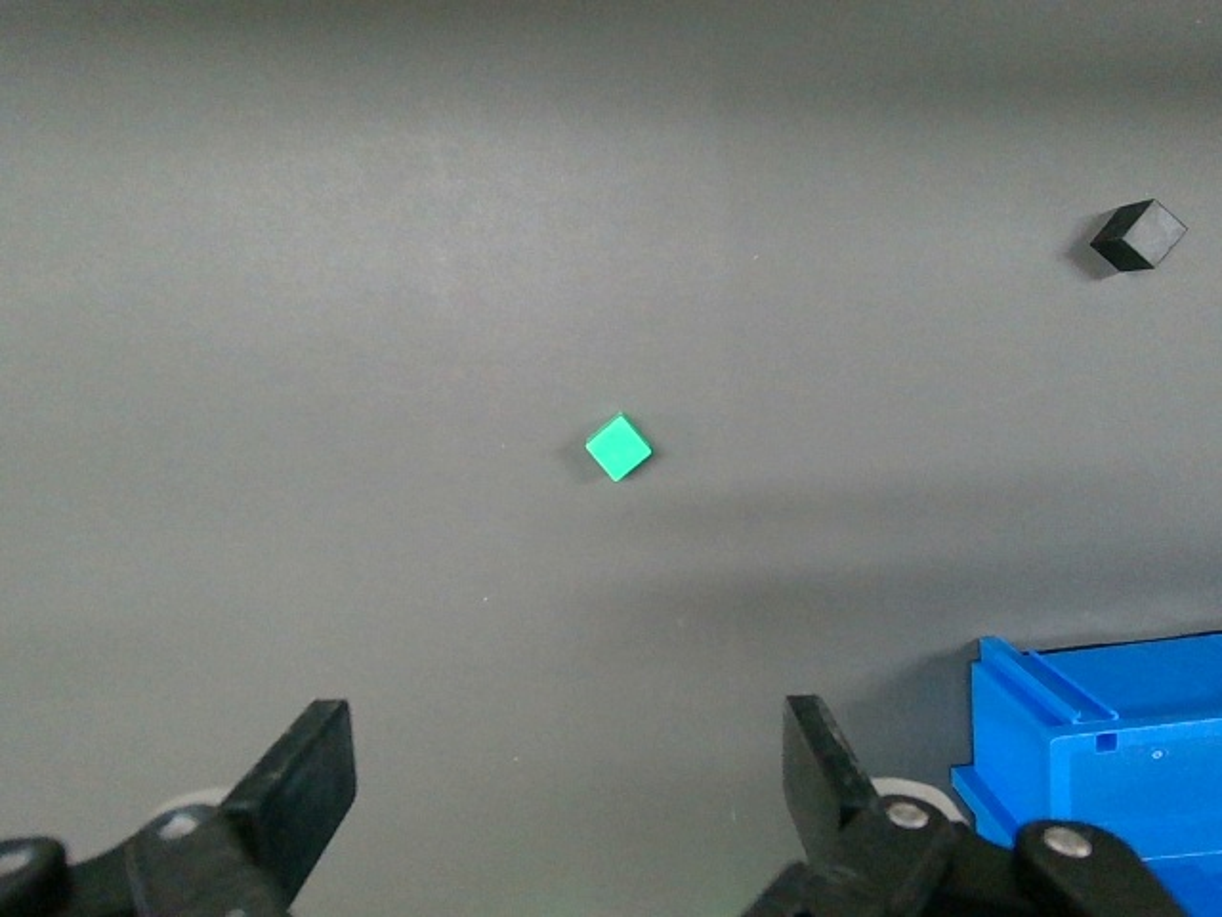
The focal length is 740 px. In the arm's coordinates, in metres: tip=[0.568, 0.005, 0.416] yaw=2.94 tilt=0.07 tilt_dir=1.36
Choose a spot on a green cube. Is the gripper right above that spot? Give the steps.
Green cube: at (617, 447)
Where the gripper would land: (603, 469)
Gap right in the image: about 0.010 m
Gap up in the image: about 0.016 m
Image right, in the arm's axes = (cos(yaw), sin(yaw)) = (cos(2.94), sin(2.94)) = (-0.980, 0.200)
Image up, in the arm's axes = (-sin(yaw), cos(yaw)) = (-0.200, -0.980)
Move = gap right * image right + gap up * image up = 0.010 * (-0.980, 0.200) + 0.016 * (-0.200, -0.980) = (-0.013, -0.014) m
Target = tip + move = (0.568, 0.005) + (-0.013, -0.014) = (0.555, -0.009) m
Distance to move = sqrt((-0.013)^2 + (-0.014)^2) = 0.019 m
Lined up (within 0.02 m)? 0.019 < 0.02, so yes
